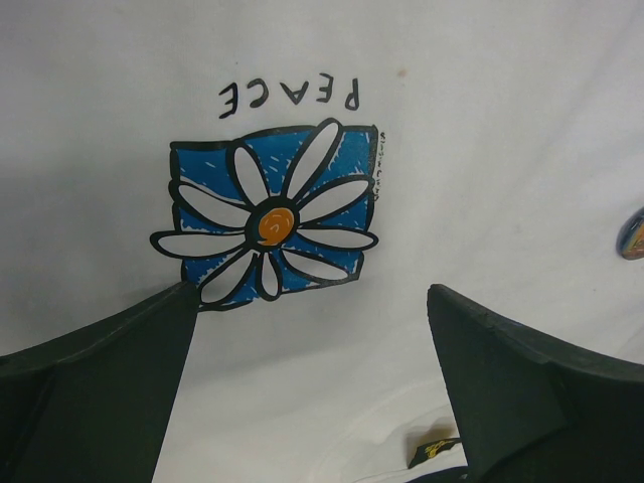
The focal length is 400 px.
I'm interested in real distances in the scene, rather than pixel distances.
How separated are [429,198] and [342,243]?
41 mm

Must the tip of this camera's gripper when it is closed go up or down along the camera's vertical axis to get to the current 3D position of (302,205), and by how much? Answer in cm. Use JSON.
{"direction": "up", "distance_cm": 3.2}

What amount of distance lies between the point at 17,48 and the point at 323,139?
8.6 centimetres

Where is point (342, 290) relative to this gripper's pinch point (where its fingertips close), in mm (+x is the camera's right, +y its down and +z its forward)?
(14, 2, 24)

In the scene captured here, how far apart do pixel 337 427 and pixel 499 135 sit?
0.567ft

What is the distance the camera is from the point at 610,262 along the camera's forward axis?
236 millimetres

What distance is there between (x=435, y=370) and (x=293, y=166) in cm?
15.7

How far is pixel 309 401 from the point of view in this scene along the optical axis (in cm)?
20.4

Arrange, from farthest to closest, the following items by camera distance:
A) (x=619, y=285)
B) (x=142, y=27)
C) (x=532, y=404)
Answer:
(x=619, y=285)
(x=142, y=27)
(x=532, y=404)

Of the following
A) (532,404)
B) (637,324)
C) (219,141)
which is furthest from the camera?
(637,324)

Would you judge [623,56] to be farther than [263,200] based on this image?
Yes

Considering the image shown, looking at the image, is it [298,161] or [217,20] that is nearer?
[217,20]

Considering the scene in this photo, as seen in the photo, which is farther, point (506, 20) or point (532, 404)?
point (506, 20)

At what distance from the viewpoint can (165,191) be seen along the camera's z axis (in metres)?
0.126

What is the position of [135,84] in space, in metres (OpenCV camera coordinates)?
(-0.049, -0.044, 0.108)

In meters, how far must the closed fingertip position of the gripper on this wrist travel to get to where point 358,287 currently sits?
0.034

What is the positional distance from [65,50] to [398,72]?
98 mm

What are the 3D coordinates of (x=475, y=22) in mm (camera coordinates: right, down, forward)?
(55, -75, 132)

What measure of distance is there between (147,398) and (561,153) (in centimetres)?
19.2

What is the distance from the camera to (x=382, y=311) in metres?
0.189

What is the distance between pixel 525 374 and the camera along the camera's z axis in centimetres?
8.1

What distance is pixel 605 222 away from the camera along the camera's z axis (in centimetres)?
21.5

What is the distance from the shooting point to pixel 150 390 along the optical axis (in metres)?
0.109

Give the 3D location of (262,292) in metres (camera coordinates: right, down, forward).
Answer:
(-0.021, 0.019, 0.159)

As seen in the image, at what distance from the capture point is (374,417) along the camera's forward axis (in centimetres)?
23.1

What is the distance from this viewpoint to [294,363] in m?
0.186

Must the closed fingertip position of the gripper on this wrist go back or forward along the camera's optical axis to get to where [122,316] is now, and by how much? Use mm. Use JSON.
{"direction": "back", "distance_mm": 44}
